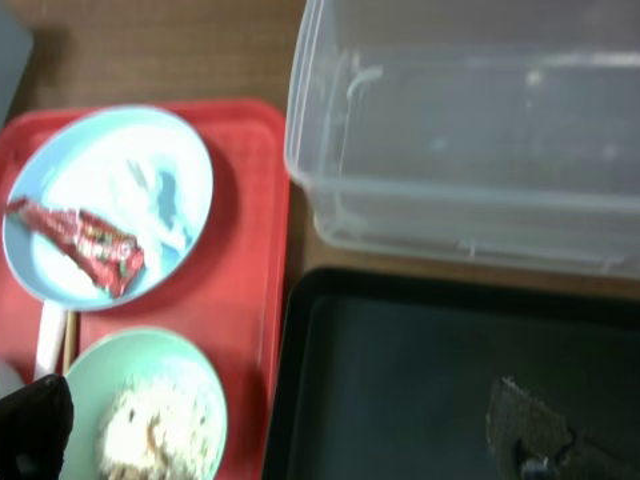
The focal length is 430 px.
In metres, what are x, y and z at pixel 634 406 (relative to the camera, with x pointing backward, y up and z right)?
(-0.279, -0.100, 0.189)

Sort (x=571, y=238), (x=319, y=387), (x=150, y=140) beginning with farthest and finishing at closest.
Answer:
1. (x=150, y=140)
2. (x=319, y=387)
3. (x=571, y=238)

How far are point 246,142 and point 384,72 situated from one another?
0.445 ft

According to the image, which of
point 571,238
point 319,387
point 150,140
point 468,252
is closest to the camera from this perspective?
point 571,238

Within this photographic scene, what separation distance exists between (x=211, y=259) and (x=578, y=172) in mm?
283

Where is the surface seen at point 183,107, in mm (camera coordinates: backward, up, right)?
(-379, 119, -123)

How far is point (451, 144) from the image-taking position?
13.92 inches

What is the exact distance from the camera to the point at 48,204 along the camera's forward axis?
362mm

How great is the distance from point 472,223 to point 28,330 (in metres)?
0.347

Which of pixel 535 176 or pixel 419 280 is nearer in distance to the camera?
pixel 419 280

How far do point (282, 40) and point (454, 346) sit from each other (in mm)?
314

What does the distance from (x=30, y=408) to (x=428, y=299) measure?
0.266 m

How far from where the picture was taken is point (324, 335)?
0.309 meters

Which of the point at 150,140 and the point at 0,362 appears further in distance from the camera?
the point at 150,140

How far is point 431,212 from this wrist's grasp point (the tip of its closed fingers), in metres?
0.199

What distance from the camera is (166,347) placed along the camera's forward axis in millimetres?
280

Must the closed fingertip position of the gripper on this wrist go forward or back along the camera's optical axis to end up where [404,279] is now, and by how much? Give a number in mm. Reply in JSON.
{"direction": "forward", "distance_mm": 197}

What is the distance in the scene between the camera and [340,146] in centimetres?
36.2

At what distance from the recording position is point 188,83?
409mm

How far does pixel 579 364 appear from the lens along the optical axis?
0.948 feet

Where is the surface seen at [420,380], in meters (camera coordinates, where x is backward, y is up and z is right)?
(-0.293, -0.093, 0.066)

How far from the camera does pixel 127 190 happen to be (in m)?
0.361

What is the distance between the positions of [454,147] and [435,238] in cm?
8.2

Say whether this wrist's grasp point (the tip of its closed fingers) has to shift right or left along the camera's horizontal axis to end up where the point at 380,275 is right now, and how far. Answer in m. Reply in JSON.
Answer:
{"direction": "right", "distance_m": 0.049}

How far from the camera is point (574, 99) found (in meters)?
0.356

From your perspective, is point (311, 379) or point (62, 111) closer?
point (311, 379)

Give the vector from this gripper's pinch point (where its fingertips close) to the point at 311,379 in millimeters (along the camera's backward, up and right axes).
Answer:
(-205, -62, 3)
